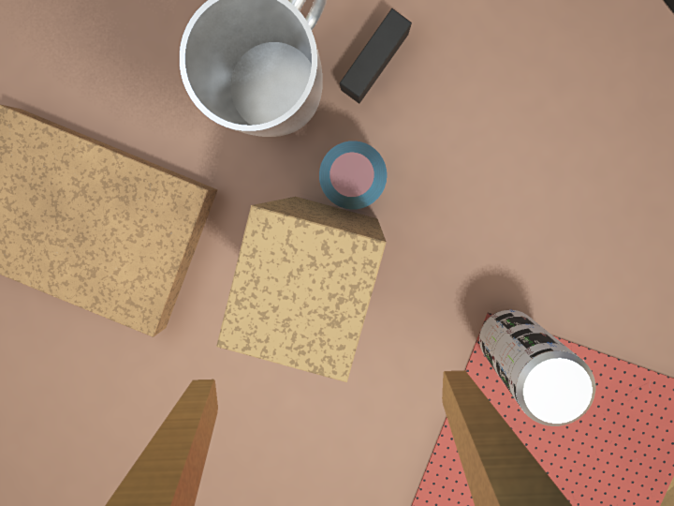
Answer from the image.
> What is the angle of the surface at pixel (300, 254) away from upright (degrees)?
90°.
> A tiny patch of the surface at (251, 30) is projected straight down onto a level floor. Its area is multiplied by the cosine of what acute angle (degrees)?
86°.
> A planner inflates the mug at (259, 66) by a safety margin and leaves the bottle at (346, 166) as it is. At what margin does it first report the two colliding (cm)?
3.2 cm.
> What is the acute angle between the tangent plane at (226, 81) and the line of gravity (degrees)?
6°.
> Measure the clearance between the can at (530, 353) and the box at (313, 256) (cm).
11.5 cm.
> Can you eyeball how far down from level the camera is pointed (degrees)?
83°.
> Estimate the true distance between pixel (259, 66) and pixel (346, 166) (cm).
16.7 cm.
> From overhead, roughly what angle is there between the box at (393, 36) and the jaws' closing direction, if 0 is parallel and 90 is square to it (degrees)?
52°.
